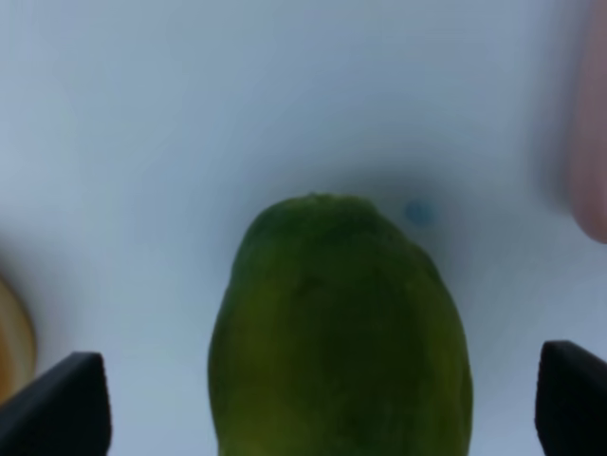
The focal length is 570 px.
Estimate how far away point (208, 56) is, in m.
0.156
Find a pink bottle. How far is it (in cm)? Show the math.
Location: (593, 142)
Edge pixels: (587, 36), (587, 234)
Size in the image = 234 - 36 = 198 px
Physical size ≈ 5.2 cm
Distance from the camera = focal length * physical size / size in the image = 570 * 5.2 / 198 = 15.0 cm
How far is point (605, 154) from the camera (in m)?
0.148
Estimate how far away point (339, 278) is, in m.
0.120
